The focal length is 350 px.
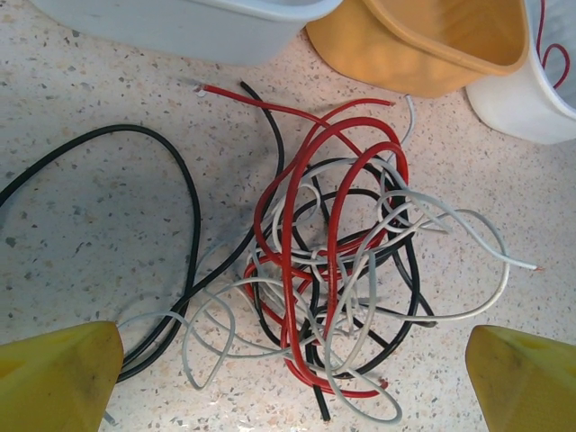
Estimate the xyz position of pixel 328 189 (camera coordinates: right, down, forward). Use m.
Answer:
(0.026, -0.017, 0.224)

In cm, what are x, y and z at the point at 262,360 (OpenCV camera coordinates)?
(-1.3, 7.6, 18.4)

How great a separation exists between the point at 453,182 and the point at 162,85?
8.90 inches

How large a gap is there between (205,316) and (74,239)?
0.229ft

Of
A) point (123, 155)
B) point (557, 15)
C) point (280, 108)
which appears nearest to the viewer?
point (123, 155)

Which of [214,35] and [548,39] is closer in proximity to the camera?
[214,35]

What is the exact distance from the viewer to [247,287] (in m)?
0.183

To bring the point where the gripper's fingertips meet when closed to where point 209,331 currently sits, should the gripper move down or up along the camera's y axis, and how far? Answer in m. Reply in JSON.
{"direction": "down", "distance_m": 0.024}

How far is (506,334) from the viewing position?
0.081 m

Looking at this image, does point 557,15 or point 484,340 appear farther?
point 557,15

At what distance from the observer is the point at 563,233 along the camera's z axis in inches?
13.63

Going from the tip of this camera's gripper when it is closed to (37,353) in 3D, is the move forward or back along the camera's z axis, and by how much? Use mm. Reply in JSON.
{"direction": "back", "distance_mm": 21}

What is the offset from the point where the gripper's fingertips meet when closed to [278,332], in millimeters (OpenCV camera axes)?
(-6, 29, 96)

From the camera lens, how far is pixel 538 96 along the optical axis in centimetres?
25.7

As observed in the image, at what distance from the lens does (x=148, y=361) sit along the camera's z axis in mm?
158

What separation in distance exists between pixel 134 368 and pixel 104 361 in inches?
3.10

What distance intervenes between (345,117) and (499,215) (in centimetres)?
17.2

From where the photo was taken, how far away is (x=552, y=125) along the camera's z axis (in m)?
0.287

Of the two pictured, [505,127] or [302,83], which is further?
[505,127]

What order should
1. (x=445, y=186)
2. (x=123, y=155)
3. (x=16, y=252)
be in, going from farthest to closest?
(x=445, y=186) > (x=123, y=155) > (x=16, y=252)

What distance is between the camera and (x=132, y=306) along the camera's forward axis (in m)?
0.160

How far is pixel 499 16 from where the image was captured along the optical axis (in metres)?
0.261

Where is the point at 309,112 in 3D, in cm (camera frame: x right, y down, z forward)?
(1.4, -6.7, 22.8)

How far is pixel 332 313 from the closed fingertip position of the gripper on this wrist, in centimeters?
3.6

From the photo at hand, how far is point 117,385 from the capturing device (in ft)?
0.499

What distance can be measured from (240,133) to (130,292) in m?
0.103

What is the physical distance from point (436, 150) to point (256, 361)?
0.687ft
